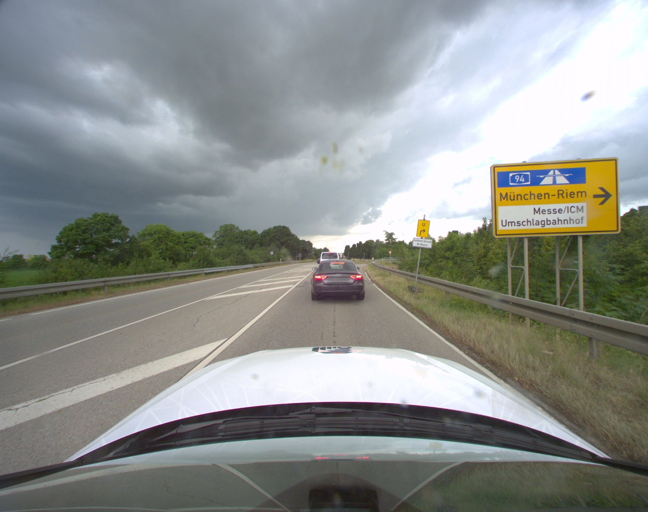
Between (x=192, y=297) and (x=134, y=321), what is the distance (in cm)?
359

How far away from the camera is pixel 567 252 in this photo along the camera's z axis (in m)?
13.9

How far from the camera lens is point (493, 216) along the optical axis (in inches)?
199

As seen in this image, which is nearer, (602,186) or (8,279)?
(602,186)

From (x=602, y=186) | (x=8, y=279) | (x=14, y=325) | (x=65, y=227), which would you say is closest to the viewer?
(x=602, y=186)

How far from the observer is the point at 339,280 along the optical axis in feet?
25.1

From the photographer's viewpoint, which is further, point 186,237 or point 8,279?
point 186,237

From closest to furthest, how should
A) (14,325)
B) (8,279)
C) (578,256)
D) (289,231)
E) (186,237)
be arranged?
(14,325) → (8,279) → (578,256) → (186,237) → (289,231)

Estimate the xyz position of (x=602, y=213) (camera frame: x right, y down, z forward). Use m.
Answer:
(5.53, -0.81, 4.88)

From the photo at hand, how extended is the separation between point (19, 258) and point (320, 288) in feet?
42.3

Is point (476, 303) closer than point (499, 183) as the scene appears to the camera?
No

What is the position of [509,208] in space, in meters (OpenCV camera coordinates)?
(3.73, -0.95, 4.99)

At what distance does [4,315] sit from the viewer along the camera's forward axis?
655 cm

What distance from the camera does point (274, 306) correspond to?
7.36 meters

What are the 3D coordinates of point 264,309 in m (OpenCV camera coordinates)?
(-1.81, 1.54, 6.86)

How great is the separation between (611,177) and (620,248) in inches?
409

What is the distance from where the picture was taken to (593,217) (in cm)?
490

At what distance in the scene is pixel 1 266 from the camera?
975 centimetres

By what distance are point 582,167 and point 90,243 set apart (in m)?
49.2

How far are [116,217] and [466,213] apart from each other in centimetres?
4795

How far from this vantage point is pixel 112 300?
29.1ft

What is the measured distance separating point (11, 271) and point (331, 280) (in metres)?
13.8

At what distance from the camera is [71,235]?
3134 cm
